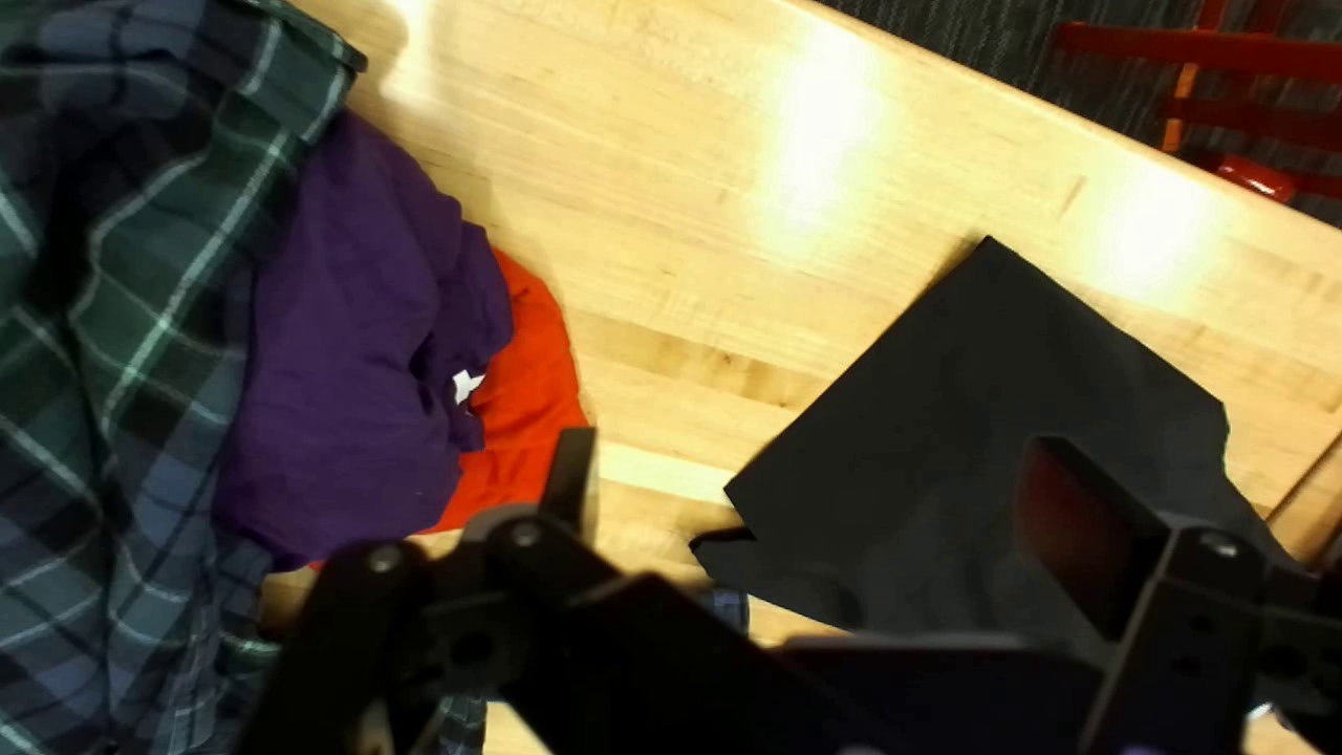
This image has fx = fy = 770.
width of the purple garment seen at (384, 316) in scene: 9 cm.
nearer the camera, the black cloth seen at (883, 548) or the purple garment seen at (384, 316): The purple garment.
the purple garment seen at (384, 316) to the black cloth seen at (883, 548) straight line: 34 cm.
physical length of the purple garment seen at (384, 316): 20 cm.
